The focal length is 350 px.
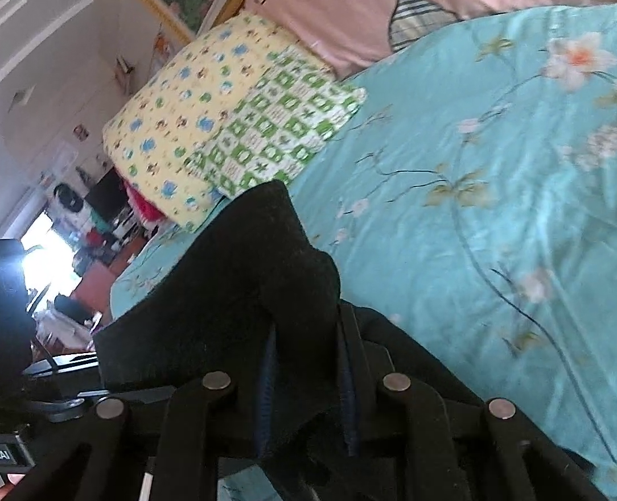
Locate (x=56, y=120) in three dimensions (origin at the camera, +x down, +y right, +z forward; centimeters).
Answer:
(-111.3, -225.8, 238.2)

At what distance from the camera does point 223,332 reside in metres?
0.122

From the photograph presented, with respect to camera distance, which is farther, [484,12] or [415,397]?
[484,12]

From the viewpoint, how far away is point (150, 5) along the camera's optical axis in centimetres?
128.8

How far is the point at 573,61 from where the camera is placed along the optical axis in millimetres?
273

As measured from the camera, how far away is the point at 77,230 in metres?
2.681

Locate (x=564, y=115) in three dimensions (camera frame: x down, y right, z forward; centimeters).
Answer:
(-12.9, 25.7, 26.2)

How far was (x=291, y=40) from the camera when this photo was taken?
2.355 ft

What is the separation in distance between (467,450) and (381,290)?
25.3 cm

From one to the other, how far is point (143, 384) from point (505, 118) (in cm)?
40.8

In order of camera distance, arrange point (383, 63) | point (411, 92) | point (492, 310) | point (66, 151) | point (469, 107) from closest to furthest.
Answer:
point (492, 310) < point (469, 107) < point (411, 92) < point (383, 63) < point (66, 151)

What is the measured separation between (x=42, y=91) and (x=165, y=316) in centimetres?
320.4

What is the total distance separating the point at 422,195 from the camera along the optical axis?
14.13 inches

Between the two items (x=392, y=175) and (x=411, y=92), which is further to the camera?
(x=411, y=92)

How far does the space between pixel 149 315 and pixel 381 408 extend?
96 millimetres

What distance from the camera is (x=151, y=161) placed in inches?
27.75

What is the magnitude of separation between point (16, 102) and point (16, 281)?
9.734 ft

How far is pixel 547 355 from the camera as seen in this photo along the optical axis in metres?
0.163

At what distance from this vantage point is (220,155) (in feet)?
2.237

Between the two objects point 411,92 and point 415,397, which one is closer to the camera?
point 415,397

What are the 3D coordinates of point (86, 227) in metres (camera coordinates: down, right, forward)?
(-0.169, -1.975, 2.681)

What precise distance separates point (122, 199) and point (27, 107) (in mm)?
1248

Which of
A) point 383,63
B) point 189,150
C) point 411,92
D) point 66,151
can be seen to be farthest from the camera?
point 66,151
